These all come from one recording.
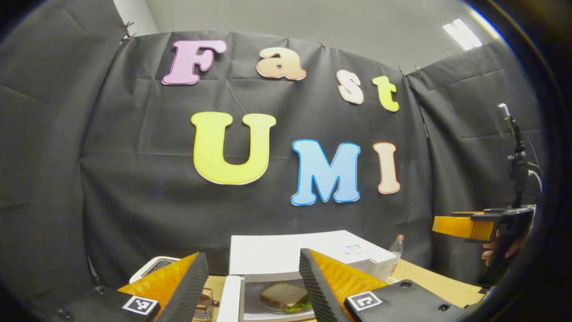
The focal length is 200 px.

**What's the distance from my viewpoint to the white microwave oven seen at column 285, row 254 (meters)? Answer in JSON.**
{"value_m": 0.472}

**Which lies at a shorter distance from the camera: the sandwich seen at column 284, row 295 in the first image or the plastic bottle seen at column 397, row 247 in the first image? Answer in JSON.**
{"value": "sandwich"}

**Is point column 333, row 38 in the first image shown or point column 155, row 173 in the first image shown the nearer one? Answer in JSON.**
{"value": "point column 155, row 173 in the first image shown"}

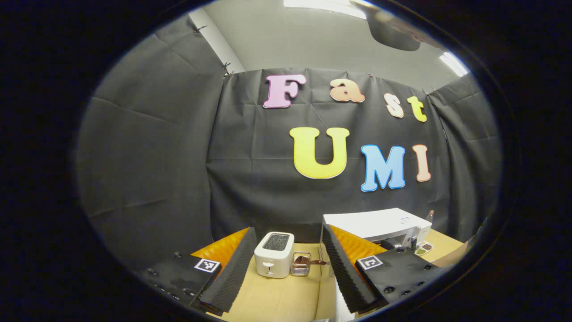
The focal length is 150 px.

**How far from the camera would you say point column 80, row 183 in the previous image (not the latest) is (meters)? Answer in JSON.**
{"value_m": 0.480}

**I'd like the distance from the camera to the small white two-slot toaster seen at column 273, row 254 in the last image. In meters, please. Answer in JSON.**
{"value_m": 0.418}

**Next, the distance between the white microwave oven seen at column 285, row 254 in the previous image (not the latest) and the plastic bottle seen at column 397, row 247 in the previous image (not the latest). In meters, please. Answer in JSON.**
{"value_m": 0.549}

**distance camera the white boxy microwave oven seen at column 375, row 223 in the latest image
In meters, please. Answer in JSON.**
{"value_m": 0.456}

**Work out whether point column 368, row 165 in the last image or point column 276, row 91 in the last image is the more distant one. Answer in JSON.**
{"value": "point column 276, row 91 in the last image"}

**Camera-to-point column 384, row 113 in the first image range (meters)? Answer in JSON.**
{"value_m": 1.125}

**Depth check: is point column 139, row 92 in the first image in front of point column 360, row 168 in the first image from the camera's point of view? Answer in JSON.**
{"value": true}

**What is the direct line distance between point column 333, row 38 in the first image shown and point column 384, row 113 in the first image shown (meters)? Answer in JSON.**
{"value_m": 1.722}

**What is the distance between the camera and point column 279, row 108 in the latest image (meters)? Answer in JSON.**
{"value_m": 0.893}

